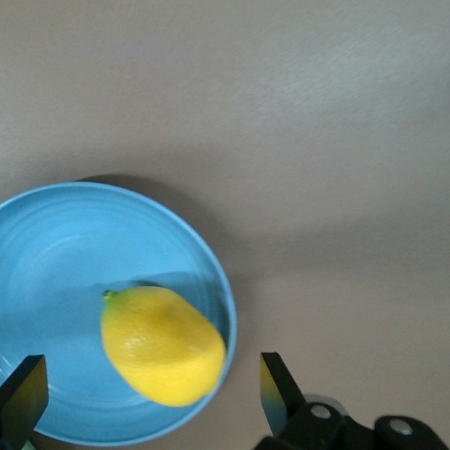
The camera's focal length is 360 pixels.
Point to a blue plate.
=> (36, 282)
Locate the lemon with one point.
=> (162, 346)
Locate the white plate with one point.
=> White plate not found.
